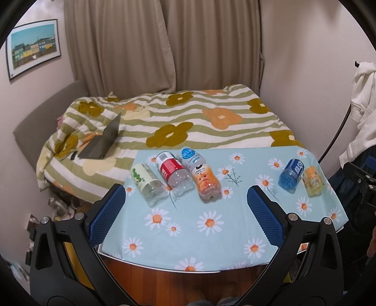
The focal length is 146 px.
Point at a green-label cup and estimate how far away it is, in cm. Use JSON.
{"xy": [146, 181], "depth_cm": 35.2}
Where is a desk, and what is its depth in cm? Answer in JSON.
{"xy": [235, 235], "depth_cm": 28.0}
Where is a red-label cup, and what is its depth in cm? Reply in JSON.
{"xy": [172, 169], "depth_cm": 38.0}
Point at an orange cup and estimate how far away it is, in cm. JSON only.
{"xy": [202, 178], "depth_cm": 36.0}
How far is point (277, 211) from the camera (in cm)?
7.2
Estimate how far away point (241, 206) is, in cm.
33.8
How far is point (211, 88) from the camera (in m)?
1.59
